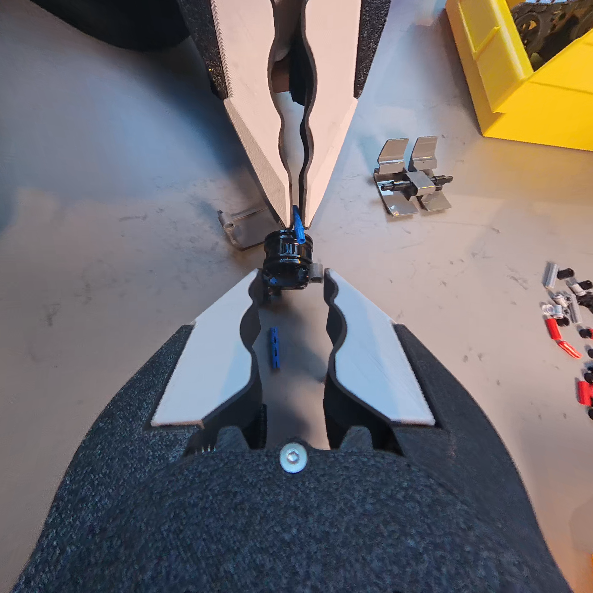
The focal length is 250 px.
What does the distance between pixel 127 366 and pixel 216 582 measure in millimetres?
126

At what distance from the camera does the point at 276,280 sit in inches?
5.59

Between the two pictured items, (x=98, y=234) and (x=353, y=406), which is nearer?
(x=353, y=406)

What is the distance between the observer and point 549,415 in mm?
171

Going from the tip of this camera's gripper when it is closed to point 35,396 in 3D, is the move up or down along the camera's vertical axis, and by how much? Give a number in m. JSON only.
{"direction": "down", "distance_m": 0.064}

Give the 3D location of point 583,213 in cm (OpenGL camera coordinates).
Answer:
(26.7, 7.7, -23.2)

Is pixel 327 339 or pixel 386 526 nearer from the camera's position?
pixel 386 526

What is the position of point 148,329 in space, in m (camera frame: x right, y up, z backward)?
(-0.085, -0.019, -0.142)

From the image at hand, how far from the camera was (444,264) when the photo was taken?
0.190 meters

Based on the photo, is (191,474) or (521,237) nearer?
(191,474)

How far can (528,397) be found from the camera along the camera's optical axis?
0.565ft

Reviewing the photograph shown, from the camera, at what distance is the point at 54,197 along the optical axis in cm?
15.2

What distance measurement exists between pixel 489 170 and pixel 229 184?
23.0 centimetres

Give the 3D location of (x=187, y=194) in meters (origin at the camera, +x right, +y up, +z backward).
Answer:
(-0.074, 0.069, -0.168)

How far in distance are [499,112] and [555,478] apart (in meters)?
0.282

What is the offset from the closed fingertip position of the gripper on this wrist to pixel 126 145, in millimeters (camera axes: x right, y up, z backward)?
(-116, 89, -17)

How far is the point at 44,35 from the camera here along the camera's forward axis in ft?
0.594

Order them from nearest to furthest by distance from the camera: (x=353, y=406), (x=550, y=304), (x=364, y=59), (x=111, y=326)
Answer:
(x=353, y=406)
(x=364, y=59)
(x=111, y=326)
(x=550, y=304)

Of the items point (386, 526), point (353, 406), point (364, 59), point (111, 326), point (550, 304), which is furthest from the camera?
point (550, 304)

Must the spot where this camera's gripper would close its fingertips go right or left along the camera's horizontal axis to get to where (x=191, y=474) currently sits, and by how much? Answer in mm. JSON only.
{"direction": "left", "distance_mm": 21}

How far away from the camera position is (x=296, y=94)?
14.8 centimetres

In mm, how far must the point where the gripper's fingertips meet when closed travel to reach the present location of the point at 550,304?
207

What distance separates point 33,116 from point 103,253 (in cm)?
11.0

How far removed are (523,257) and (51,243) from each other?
0.335m

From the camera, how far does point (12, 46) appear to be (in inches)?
6.86

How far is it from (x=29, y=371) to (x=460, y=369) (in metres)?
0.251

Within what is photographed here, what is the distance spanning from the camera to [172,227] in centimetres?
16.1
